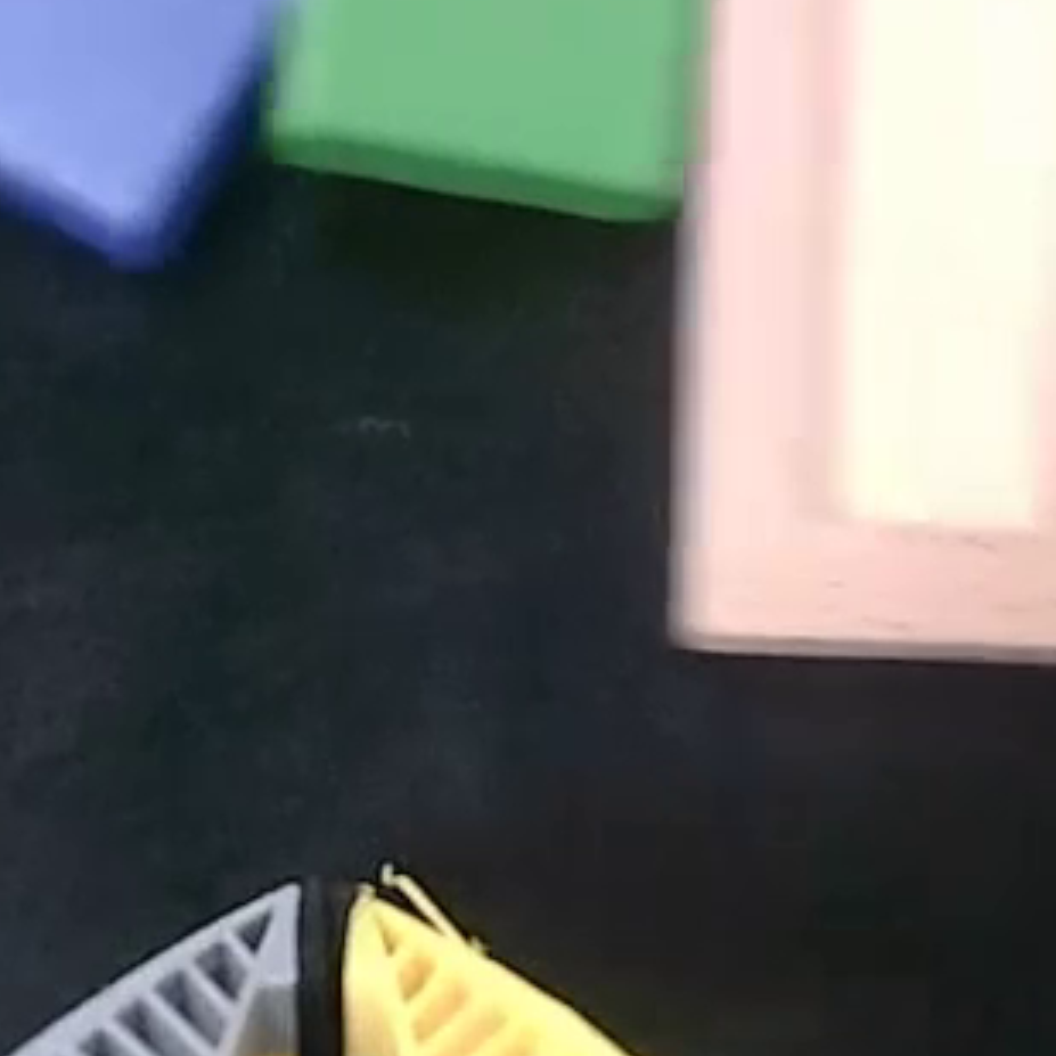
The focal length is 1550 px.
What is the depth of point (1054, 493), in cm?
13.7
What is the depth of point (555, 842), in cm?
13.6
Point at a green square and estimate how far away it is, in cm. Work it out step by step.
Location: (490, 46)
Endpoints: (277, 42), (693, 56)
Apparent size = √((693 − 277)² + (56 − 42)²) = 416 px
Physical size ≈ 3.6 cm
Depth = focal length × physical size ÷ apparent size = 1550 × 3.6 ÷ 416 = 13.4 cm
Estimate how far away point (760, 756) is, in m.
0.137
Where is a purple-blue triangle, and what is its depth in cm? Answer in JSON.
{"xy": [32, 46], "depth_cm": 13.8}
